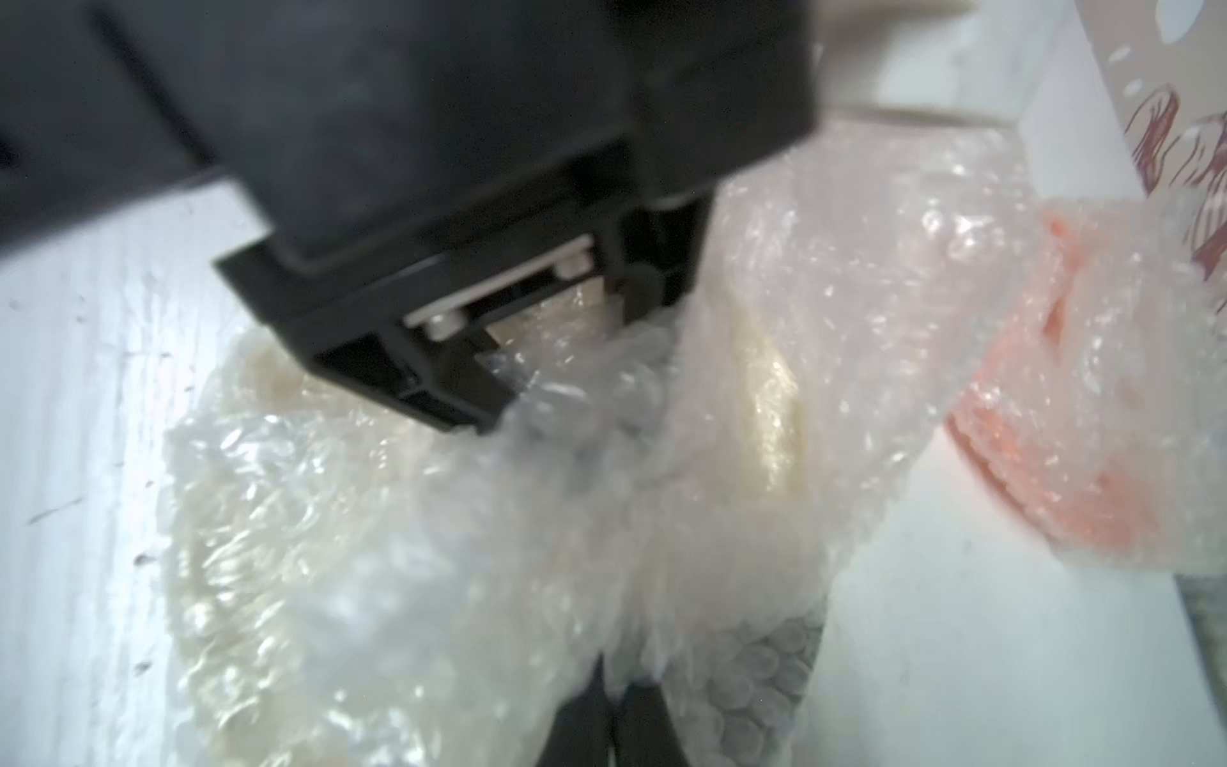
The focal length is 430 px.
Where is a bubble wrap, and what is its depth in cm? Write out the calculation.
Position in the image: (1093, 408)
Edges: (1089, 205), (1089, 553)
Size in the image = 553 − 205 = 348 px
Real size ≈ 13.6 cm
Distance = focal length × real size ÷ size in the image = 430 × 13.6 ÷ 348 = 16.8 cm
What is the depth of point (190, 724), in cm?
9.0
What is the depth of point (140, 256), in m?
0.103
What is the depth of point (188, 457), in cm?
9.8
